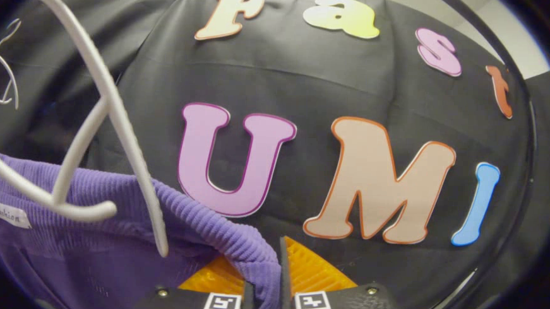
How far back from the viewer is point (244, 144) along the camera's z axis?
17.89 inches

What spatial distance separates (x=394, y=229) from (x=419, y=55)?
56.0 cm

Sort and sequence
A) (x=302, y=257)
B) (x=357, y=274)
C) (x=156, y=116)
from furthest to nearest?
(x=156, y=116)
(x=357, y=274)
(x=302, y=257)

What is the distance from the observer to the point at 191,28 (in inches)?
20.78

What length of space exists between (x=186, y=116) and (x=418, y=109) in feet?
1.946

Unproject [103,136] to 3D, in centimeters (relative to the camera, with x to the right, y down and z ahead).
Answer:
(-55.8, -6.8, 47.9)

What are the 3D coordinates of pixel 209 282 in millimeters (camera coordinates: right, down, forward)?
(-33, 75, 81)

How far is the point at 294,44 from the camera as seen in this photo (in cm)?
46.3

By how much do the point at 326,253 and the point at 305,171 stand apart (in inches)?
8.95

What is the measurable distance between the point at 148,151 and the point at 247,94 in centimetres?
33.3

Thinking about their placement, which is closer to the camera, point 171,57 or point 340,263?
point 340,263

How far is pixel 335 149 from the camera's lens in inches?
16.15

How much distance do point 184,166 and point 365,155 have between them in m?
0.432

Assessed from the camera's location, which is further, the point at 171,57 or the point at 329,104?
the point at 171,57

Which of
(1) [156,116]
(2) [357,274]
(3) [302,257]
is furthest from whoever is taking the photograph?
(1) [156,116]

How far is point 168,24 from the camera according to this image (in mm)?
540

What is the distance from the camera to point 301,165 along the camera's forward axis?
0.426 m

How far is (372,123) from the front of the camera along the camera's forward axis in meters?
0.382

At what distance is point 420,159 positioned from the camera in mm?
380

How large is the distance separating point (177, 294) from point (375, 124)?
1.418ft

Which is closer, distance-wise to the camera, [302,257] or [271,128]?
[302,257]

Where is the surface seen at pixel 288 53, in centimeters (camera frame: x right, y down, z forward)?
(3.6, -29.6, 46.0)

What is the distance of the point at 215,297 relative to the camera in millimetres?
63
